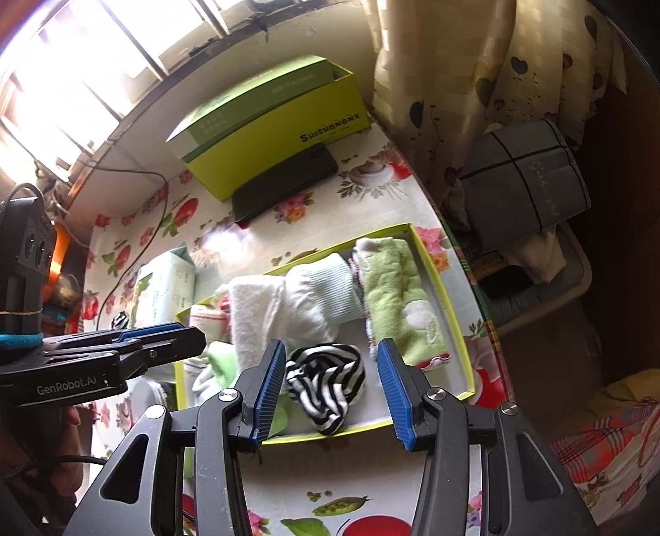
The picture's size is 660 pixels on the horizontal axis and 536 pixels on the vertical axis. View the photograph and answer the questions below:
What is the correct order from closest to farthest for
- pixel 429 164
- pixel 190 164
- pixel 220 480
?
1. pixel 220 480
2. pixel 190 164
3. pixel 429 164

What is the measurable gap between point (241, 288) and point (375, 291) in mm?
110

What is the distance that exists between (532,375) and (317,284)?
0.650 metres

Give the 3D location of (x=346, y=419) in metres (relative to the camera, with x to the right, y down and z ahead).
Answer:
(0.015, 0.119, 0.193)

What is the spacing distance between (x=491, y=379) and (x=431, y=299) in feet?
0.286

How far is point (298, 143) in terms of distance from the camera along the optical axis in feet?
1.114

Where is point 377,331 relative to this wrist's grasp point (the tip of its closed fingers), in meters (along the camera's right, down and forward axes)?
(0.033, 0.000, 0.046)

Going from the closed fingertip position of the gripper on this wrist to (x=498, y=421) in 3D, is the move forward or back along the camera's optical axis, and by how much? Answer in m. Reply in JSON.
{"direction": "back", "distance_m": 0.069}

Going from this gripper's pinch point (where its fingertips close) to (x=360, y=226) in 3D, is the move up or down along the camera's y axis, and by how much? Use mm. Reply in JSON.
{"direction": "up", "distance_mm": 95}

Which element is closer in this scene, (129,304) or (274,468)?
(274,468)

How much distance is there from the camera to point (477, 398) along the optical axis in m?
0.166

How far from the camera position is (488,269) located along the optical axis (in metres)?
0.471

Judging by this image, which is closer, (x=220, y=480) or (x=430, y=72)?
(x=220, y=480)

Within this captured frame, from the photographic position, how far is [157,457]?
0.045 metres

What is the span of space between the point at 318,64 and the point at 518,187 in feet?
1.382

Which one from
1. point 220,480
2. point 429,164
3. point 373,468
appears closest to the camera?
point 220,480

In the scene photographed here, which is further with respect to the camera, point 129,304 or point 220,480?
point 129,304

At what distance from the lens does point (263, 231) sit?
12.57 inches

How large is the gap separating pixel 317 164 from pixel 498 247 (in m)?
0.388

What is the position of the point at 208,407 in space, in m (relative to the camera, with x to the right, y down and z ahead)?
(-0.040, 0.042, 0.069)

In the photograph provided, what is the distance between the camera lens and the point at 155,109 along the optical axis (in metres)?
0.326

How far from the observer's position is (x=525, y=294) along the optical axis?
1.423 feet

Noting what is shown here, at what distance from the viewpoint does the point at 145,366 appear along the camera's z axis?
10.7 cm

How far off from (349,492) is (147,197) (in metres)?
0.730

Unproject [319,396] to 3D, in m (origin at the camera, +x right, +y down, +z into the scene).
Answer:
(-0.008, 0.086, 0.173)

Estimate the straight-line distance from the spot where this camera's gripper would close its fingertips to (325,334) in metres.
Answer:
0.079

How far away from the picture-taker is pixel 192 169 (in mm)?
316
